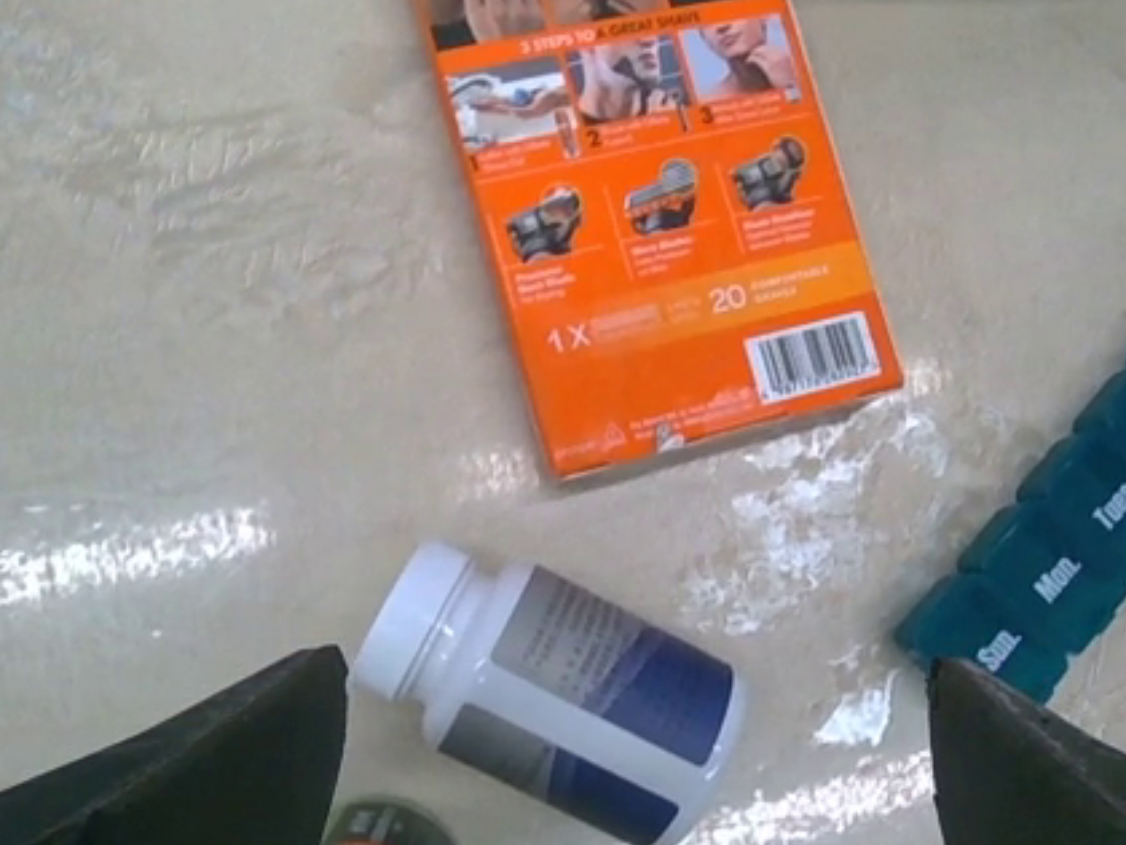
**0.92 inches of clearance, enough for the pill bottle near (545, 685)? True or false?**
False

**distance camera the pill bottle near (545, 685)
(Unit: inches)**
9.2

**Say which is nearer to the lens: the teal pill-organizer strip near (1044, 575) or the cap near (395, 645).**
cap

